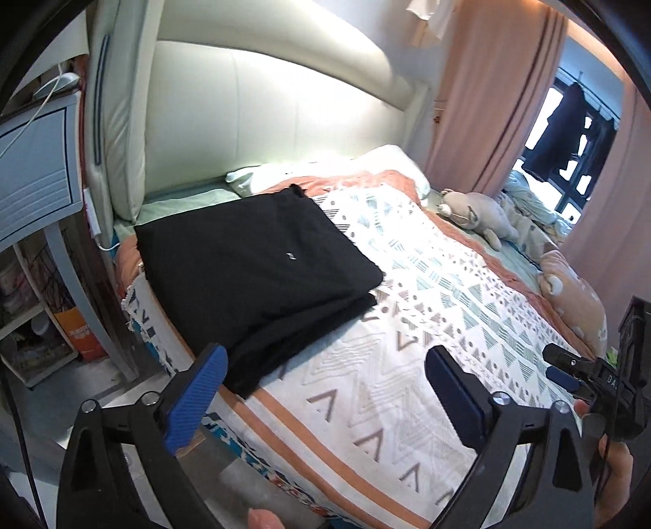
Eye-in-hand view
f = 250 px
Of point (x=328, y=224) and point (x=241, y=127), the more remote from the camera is point (x=241, y=127).
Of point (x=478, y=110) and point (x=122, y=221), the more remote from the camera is point (x=478, y=110).
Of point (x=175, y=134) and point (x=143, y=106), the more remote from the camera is point (x=175, y=134).
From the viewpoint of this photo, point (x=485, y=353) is 45.4cm away.
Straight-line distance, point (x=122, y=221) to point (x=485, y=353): 82.7cm.
